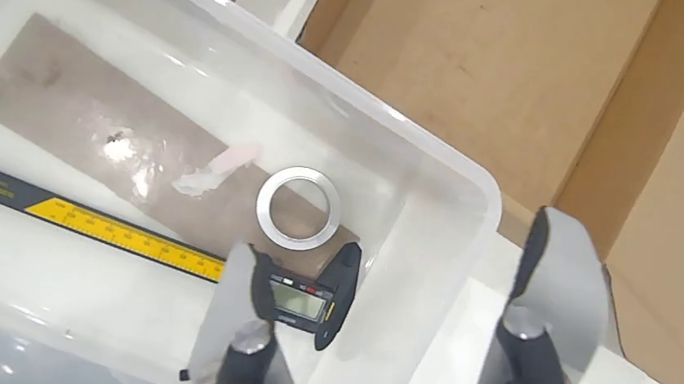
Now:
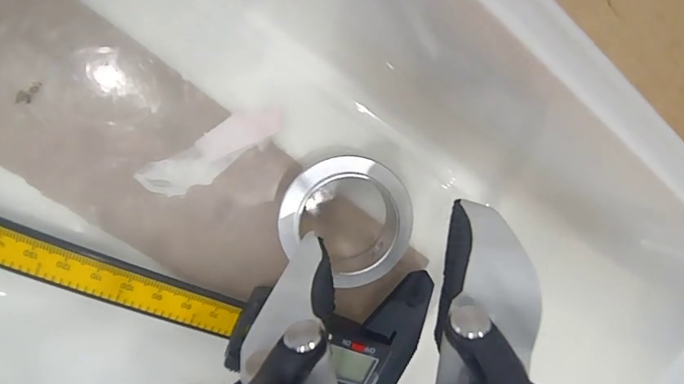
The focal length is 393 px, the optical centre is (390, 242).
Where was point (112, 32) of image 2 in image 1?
[162, 104]
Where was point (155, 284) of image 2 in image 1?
[182, 248]
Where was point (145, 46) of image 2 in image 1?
[180, 111]
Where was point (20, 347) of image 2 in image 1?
[93, 294]
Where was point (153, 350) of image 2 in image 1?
[178, 297]
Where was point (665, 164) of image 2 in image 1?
[419, 142]
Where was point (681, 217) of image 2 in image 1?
[446, 171]
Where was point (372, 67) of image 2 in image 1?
[312, 117]
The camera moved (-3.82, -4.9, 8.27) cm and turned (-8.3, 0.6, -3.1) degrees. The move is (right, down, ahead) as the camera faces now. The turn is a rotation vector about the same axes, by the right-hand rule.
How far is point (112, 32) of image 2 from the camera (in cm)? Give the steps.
Match in image 1: (162, 104)
Lens distortion: too large to triangulate
Estimated depth ≈ 11.4 cm
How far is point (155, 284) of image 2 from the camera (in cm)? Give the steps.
Match in image 1: (182, 248)
Lens distortion: small
With the camera's turn undone = (182, 248) rotated by (8.3, -0.6, 3.1) degrees = (176, 179)
Parallax in y = 179 − 284 = -105 px
Pixels from centre = 179 − 242 = -63 px
Depth = (focal length × move down − pixels from centre × move ahead) / parallax = (393 × (-4.9) − (-63) × 8.27) / (-105) = (-1925.7 − (-521.01)) / (-105) = -1404.69 / (-105) = 13.4 cm
